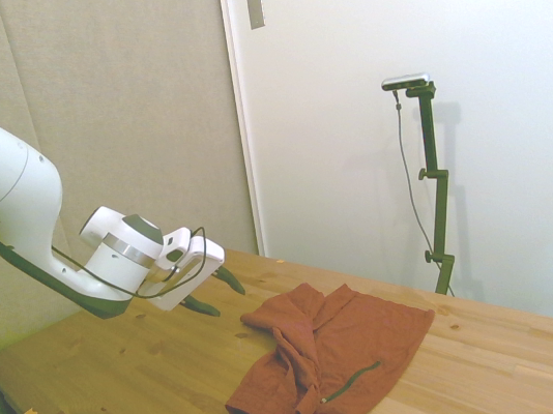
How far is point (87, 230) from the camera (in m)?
0.737
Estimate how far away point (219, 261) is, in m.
0.826
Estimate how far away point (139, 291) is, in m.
0.874
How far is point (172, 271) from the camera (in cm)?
82.3
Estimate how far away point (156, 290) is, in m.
0.857
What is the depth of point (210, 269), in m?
0.837
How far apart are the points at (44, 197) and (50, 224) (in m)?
0.045
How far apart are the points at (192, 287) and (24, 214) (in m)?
0.405
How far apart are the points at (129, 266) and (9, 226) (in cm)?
20.4
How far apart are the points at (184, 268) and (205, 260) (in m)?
0.049
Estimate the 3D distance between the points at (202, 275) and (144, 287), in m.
0.133
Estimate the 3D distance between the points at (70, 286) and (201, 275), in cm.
27.4
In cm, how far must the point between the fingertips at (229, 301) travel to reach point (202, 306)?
6.0
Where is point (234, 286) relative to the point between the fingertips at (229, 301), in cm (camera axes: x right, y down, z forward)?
1.6, -4.3, -3.9
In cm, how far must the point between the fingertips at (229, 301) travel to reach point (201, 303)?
6.2
